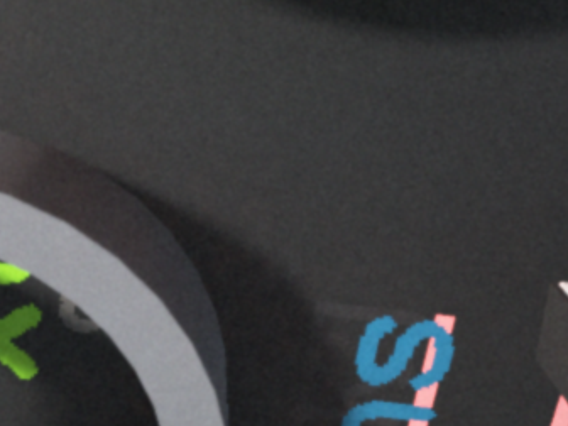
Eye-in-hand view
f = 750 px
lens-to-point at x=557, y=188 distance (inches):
5.0
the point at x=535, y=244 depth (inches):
5.1
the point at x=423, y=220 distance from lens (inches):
5.0
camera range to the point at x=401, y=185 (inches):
4.9
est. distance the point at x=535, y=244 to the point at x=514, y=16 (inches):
1.5
